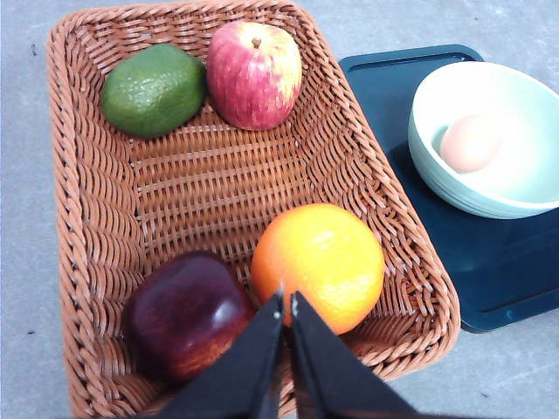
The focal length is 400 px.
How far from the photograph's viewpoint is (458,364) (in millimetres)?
269

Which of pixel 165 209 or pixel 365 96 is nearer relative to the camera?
pixel 165 209

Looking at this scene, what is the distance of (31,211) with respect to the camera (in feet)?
0.916

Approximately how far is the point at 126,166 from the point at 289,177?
12.0 cm

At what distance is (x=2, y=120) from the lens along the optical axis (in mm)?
313

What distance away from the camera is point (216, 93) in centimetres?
29.0

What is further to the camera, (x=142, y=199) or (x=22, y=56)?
(x=22, y=56)

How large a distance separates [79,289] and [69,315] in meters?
0.013

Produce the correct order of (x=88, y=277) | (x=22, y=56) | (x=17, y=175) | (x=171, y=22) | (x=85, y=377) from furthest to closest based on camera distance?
(x=22, y=56), (x=171, y=22), (x=17, y=175), (x=88, y=277), (x=85, y=377)

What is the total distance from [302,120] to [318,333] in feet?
0.807

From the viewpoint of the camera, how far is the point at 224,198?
291mm

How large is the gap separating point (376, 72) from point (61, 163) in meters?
0.292

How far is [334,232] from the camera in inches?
8.69

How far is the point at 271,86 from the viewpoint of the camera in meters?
0.277

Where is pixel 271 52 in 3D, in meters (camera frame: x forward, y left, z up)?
(0.274, 0.014, 0.108)

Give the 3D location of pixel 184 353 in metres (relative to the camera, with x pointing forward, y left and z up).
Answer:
(0.189, 0.050, -0.069)

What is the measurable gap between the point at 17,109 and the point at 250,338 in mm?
327

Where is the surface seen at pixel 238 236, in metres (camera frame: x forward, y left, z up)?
(0.278, 0.037, -0.019)

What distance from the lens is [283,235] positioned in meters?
0.222

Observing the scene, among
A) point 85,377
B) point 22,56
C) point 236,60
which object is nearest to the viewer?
point 85,377

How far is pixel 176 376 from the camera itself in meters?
0.192

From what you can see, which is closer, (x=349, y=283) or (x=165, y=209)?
(x=349, y=283)

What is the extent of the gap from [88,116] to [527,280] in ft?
1.110
